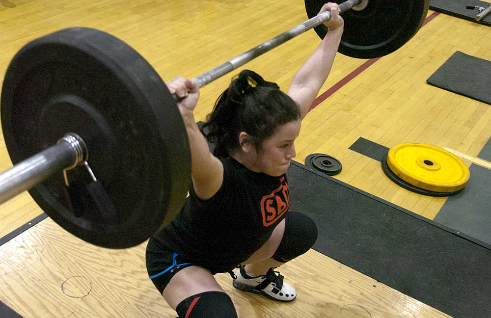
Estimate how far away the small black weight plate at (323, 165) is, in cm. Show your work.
Edges: (307, 156), (341, 170)
Real size ~ 23.2 cm
Size in pixels = sqrt((341 - 307)**2 + (170 - 156)**2) = 37 px
Focal length ~ 480 px
Depth = focal length * real size / size in pixels = 480 * 23.2 / 37 = 301.0 cm
